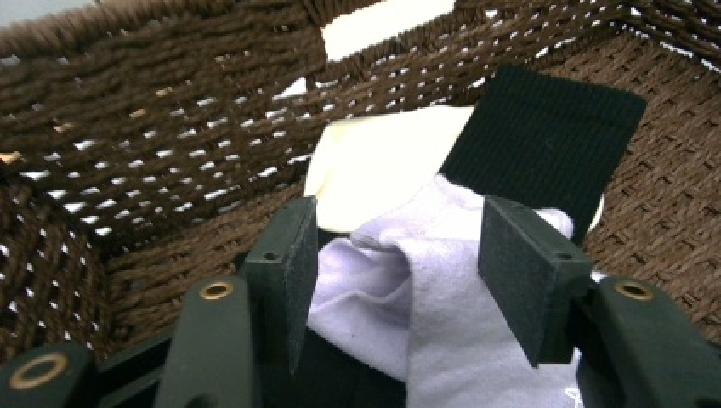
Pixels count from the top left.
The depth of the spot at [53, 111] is 14.2 centimetres.
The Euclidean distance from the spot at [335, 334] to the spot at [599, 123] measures 15.1 centimetres.
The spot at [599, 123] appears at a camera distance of 17.0 centimetres.
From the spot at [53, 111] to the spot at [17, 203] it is 4.1 centimetres.
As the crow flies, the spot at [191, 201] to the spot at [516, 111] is 17.7 centimetres.
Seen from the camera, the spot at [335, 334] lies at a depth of 13.5 centimetres.
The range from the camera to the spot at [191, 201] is 20.2 centimetres.
